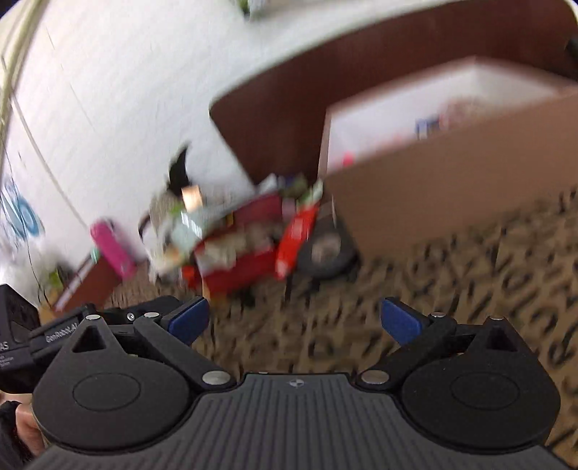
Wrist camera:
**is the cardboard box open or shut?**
open

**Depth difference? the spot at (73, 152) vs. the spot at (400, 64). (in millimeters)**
approximately 208 mm

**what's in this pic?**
A gripper with black and blue fingers is over a brown speckled surface, with a blurry pile of mixed items and a cardboard box in front of a white wall.

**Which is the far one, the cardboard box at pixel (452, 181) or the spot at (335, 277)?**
the spot at (335, 277)

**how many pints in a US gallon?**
8 pints

